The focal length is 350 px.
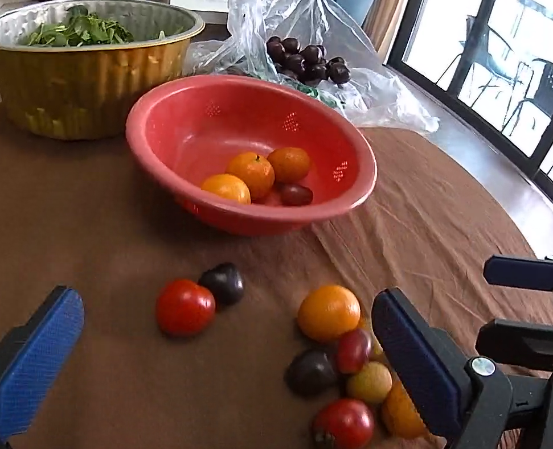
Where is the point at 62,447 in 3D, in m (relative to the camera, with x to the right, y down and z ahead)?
(-0.099, 0.116, 0.125)

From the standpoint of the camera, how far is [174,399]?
0.165 m

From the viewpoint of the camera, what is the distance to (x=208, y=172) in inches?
11.61

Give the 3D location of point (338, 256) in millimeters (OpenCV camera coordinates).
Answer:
(49, 26, 273)

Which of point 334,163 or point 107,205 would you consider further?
point 334,163

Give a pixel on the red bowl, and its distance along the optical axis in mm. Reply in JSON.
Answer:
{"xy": [180, 121], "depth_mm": 299}

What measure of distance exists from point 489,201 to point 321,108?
27.7cm

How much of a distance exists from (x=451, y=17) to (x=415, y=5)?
29.5 centimetres

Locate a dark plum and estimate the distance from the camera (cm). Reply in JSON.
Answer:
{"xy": [223, 283], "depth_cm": 20.5}

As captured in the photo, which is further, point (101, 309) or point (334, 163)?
point (334, 163)

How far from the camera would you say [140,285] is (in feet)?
0.680

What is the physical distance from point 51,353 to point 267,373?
0.134m

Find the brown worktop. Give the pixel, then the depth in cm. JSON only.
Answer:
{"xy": [67, 225], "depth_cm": 22.0}

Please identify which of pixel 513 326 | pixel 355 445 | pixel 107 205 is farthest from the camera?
pixel 107 205

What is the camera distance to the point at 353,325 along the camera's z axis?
19.9 centimetres

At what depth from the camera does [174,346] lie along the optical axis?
0.613 ft

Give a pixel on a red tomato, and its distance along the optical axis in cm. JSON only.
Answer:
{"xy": [184, 307], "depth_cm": 17.9}

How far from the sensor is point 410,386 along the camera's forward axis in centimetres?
8.8

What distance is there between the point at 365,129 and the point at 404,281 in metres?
0.249

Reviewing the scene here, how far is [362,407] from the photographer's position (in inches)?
6.49

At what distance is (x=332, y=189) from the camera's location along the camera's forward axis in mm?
293
